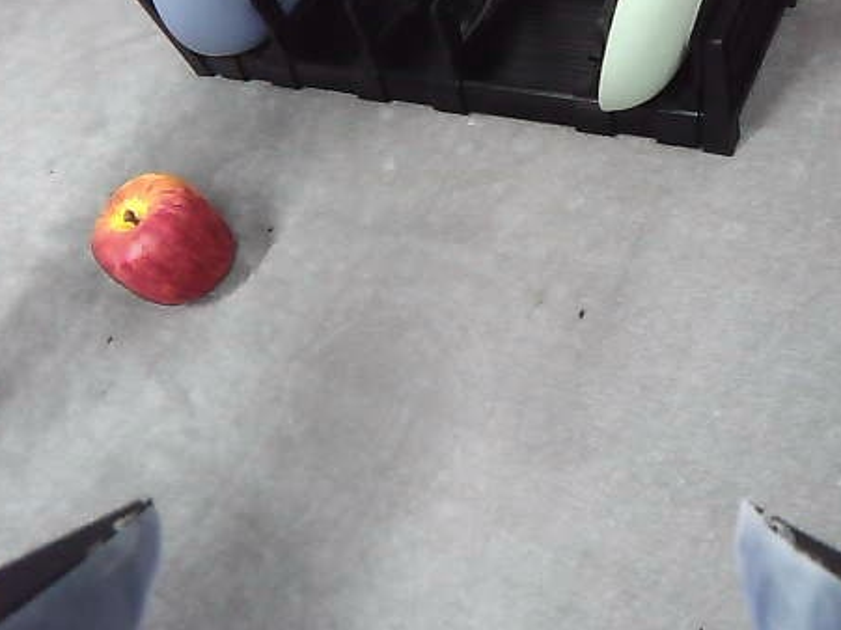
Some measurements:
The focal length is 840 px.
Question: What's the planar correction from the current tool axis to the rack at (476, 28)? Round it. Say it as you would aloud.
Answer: Right one centimetre / up eight centimetres

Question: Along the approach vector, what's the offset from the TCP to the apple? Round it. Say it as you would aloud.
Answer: Thirty-five centimetres

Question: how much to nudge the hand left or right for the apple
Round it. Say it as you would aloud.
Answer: Left seventeen centimetres

